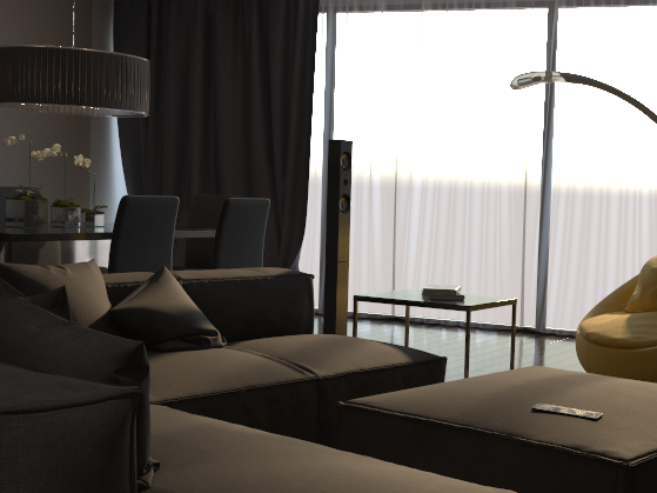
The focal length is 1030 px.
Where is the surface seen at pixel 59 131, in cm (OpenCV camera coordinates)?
(-210, -92, 894)

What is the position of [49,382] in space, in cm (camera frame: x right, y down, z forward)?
(-46, 23, 190)

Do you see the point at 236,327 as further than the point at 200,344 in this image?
Yes

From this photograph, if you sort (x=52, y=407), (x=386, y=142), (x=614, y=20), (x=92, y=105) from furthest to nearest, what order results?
(x=386, y=142)
(x=614, y=20)
(x=92, y=105)
(x=52, y=407)

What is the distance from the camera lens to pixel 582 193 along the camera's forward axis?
7.45 meters

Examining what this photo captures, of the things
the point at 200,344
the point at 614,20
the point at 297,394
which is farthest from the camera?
the point at 614,20

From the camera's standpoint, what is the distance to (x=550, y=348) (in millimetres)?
6938

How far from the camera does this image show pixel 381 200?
8.34 meters

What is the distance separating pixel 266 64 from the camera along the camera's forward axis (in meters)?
8.67

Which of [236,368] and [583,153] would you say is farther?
[583,153]

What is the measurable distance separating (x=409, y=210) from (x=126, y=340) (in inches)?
239

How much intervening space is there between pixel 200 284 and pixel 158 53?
5214 millimetres

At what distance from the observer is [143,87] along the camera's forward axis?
6.15m

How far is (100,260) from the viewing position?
6.36m

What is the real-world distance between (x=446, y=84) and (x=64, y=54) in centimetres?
309

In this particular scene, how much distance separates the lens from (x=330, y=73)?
8.53 meters

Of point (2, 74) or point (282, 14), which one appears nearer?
point (2, 74)

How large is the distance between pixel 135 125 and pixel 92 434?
25.6 feet

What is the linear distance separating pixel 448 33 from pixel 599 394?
17.3 ft

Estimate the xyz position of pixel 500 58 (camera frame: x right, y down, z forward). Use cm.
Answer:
(129, -143, 777)

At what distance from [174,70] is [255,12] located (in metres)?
0.89

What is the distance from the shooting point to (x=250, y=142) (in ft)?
28.5

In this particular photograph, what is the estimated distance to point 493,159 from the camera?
780cm
